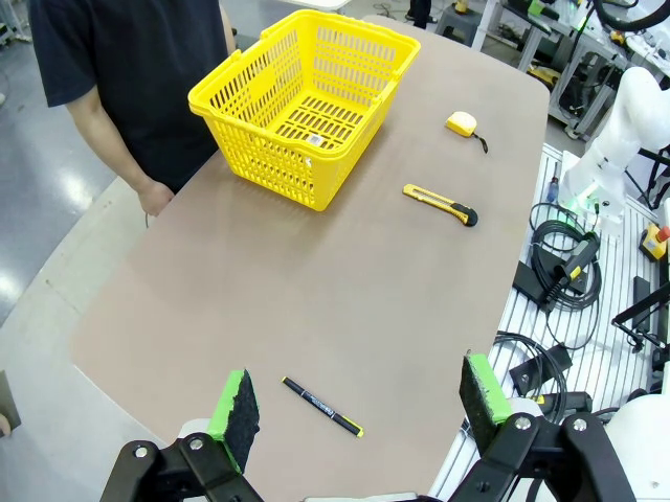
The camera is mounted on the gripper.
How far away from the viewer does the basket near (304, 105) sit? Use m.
0.758 m.
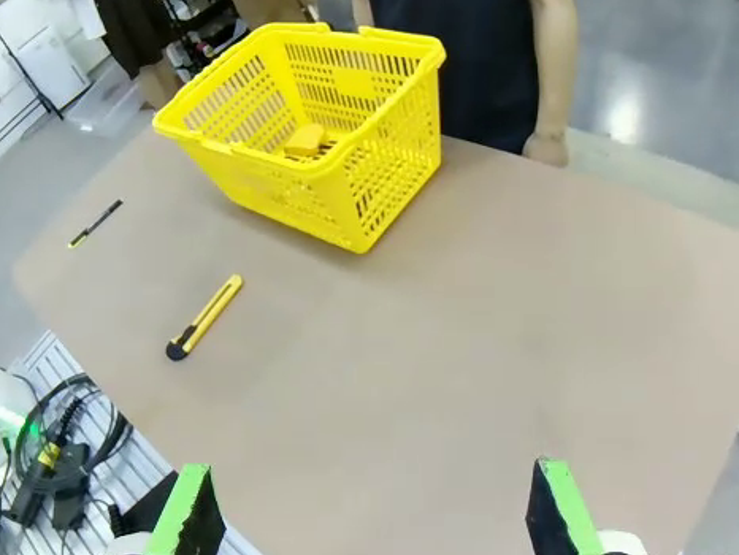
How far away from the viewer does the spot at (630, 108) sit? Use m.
2.097 m.
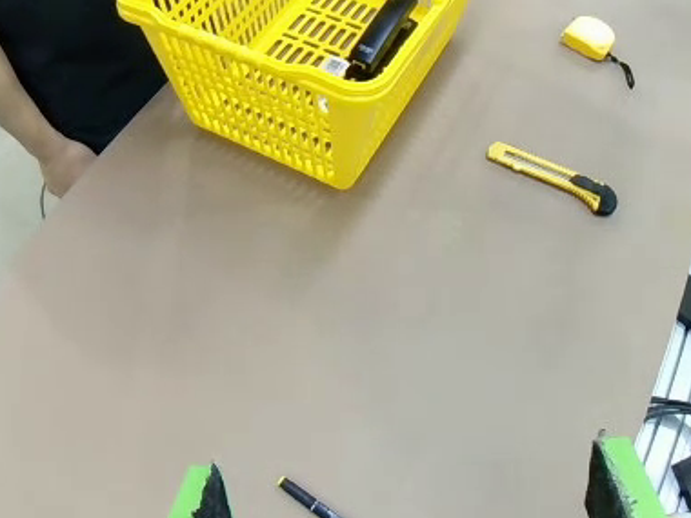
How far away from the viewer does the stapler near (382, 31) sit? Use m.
0.683 m.
